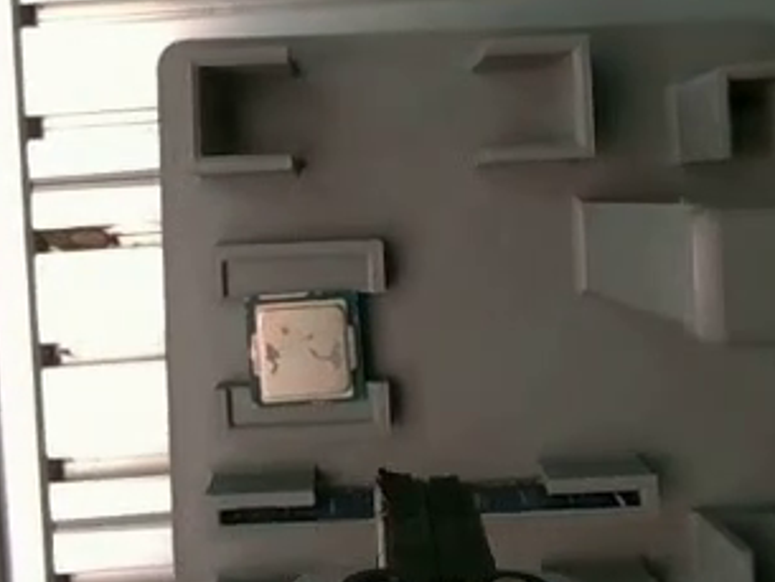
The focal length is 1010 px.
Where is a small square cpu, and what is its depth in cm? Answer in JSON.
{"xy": [303, 336], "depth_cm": 33.1}
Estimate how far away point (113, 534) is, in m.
0.349
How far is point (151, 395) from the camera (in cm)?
35.1
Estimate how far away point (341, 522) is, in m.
0.323
